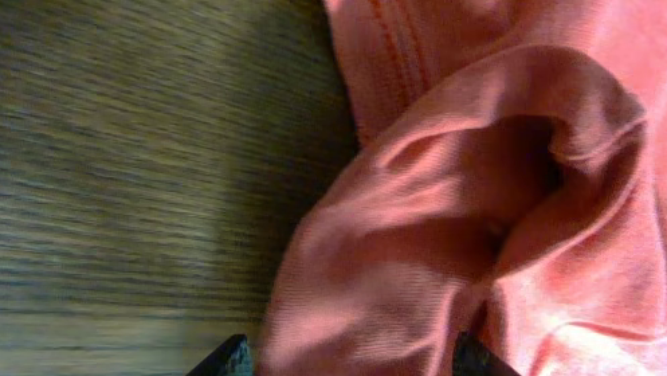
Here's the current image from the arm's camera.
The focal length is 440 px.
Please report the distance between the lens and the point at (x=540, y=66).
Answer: About 96 mm.
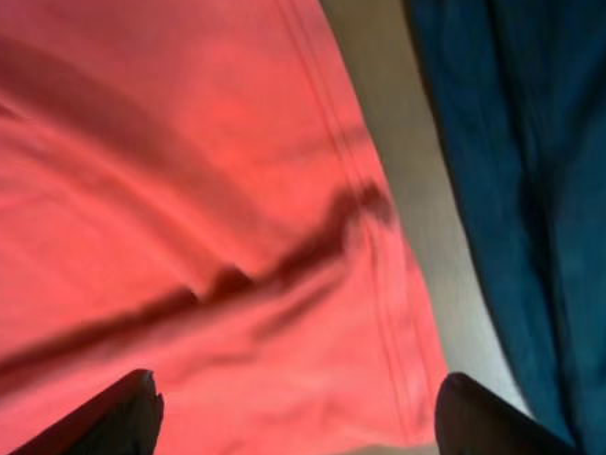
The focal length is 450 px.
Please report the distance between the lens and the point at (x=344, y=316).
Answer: About 254 mm.
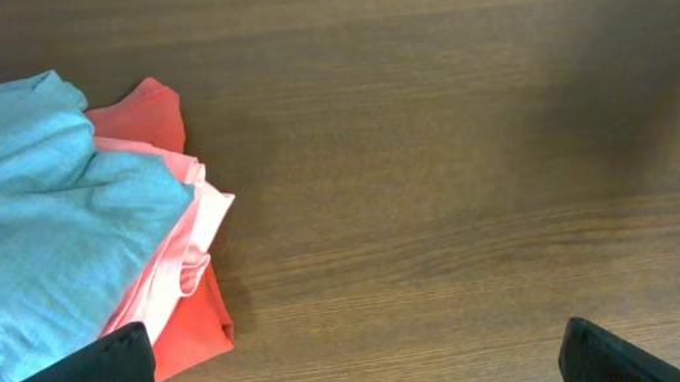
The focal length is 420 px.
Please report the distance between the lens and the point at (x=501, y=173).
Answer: About 370 mm.
